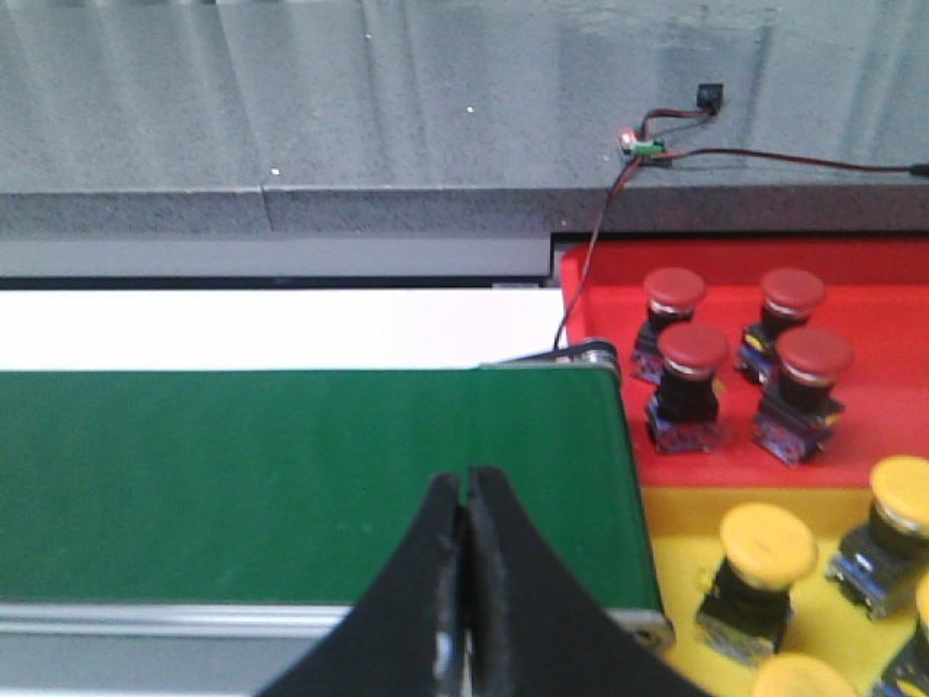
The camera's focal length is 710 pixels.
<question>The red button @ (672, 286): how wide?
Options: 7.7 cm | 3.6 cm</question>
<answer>3.6 cm</answer>
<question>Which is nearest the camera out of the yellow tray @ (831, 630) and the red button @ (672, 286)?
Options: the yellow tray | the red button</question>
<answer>the yellow tray</answer>
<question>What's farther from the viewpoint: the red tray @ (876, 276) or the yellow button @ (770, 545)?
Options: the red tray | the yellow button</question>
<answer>the red tray</answer>
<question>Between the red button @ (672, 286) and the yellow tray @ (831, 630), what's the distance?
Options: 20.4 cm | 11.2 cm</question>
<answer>20.4 cm</answer>
